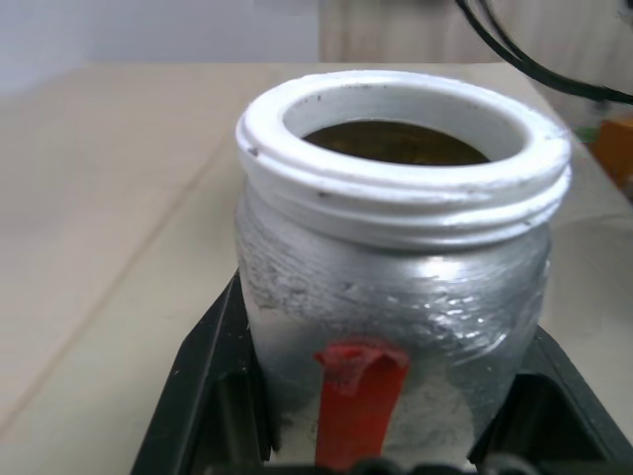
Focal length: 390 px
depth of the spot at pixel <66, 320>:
0.248 metres
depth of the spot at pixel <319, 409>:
0.058 metres
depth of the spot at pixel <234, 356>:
0.061 metres
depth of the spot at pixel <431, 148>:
0.069 metres
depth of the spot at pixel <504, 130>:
0.061 metres
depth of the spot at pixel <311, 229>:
0.053 metres
